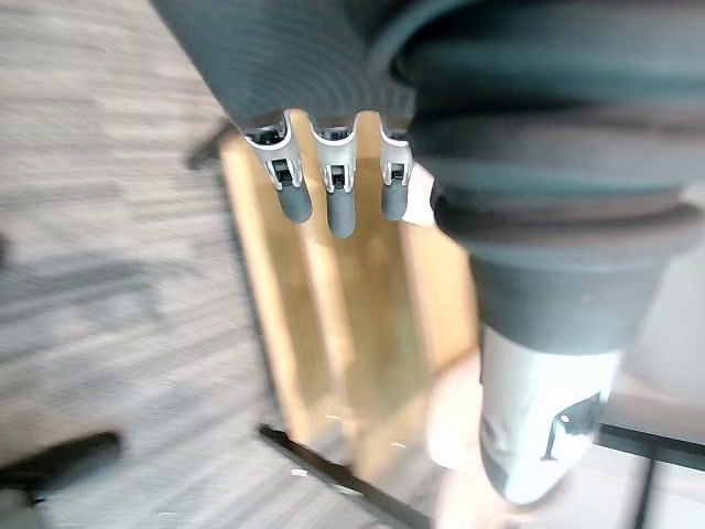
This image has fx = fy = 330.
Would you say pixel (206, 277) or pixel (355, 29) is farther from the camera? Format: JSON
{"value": "pixel (206, 277)"}
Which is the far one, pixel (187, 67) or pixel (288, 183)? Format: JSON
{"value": "pixel (187, 67)"}
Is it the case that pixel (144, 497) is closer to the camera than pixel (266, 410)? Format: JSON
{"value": true}
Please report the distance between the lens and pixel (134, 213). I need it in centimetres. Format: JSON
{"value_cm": 51.5}
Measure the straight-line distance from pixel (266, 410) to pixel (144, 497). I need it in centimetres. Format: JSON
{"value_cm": 21.9}
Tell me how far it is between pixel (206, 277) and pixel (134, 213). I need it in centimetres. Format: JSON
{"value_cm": 14.5}
